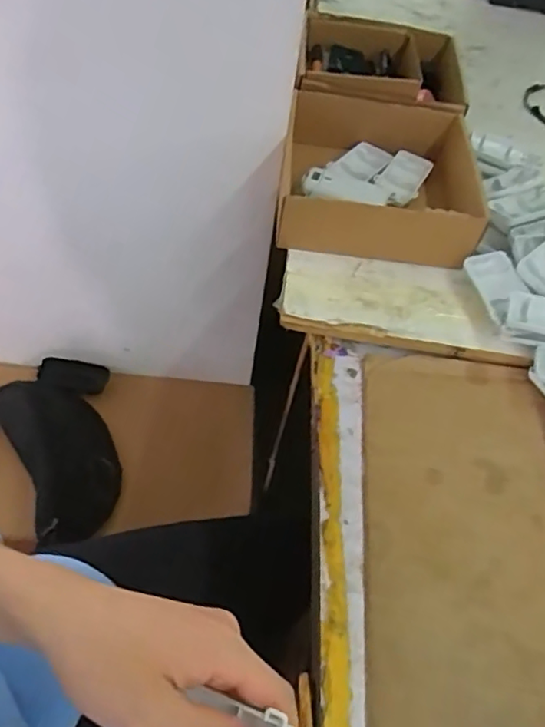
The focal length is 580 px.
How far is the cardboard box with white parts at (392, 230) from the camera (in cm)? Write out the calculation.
Opposite edges: (280, 172), (484, 195)
Actual span ≈ 22.8 cm
Span in the image = sqrt((484 - 280)^2 + (195 - 172)^2) = 205 px
Depth = focal length * actual span / span in the image = 580 * 22.8 / 205 = 64.5 cm
